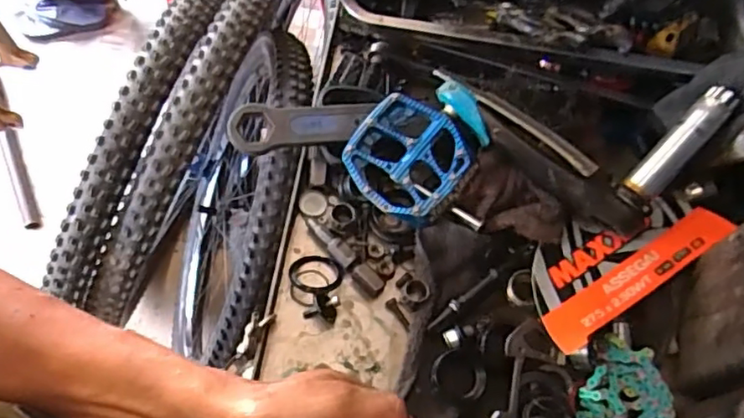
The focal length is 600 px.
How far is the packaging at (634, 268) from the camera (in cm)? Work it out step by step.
Endpoints: (551, 341), (715, 212)
Actual size ≈ 18.7 cm
Size in the image = √((715 - 551)² + (341 - 212)²) = 209 px
Depth = focal length × actual size / size in the image = 600 × 18.7 / 209 = 53.7 cm
